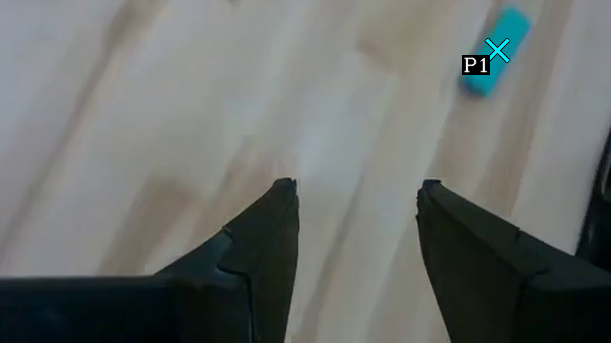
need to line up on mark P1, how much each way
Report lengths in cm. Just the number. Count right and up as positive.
(12.3, 0.8)

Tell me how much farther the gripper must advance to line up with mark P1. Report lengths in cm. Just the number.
21.0

